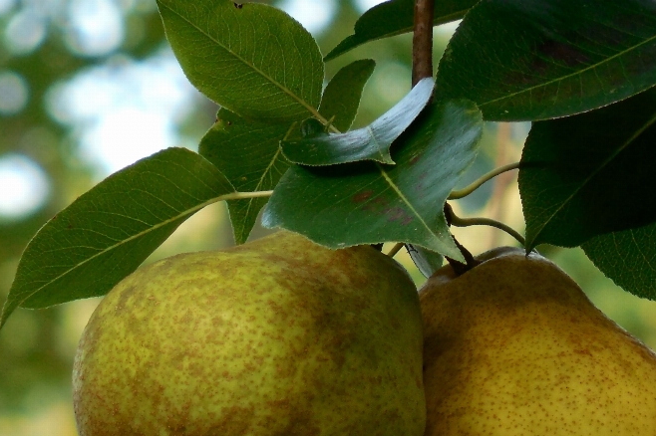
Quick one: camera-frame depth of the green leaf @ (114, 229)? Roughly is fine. about 34 cm
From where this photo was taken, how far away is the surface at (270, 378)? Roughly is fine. about 30 cm
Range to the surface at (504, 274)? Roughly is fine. about 35 cm
